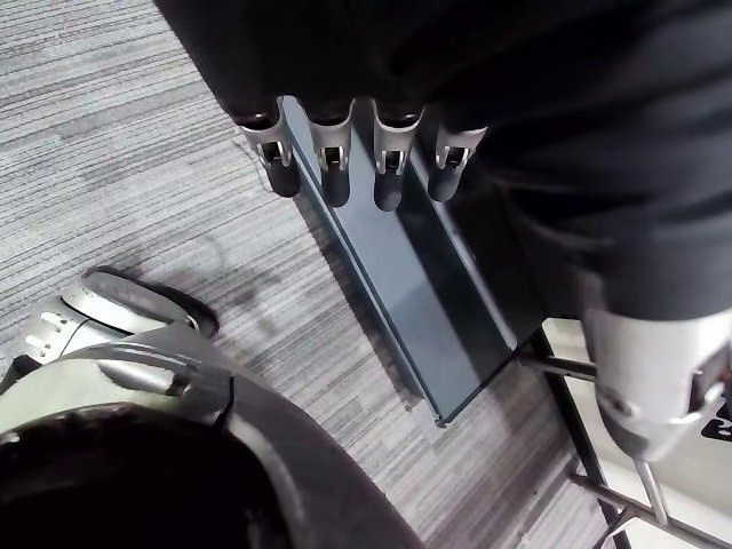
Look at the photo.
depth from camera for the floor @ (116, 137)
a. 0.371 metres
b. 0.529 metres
b
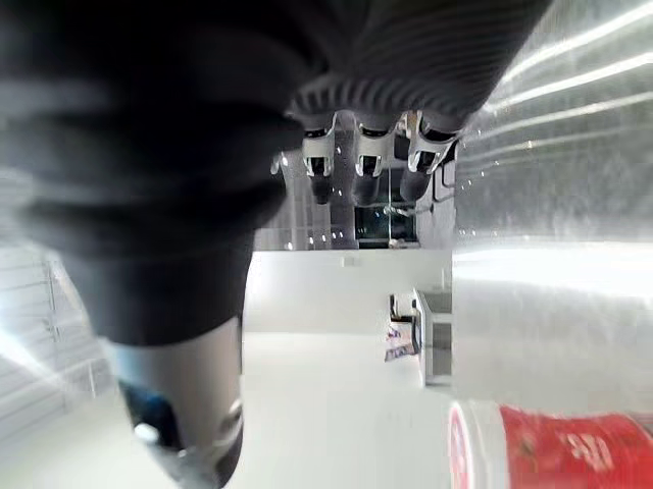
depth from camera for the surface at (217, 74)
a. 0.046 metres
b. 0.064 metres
a
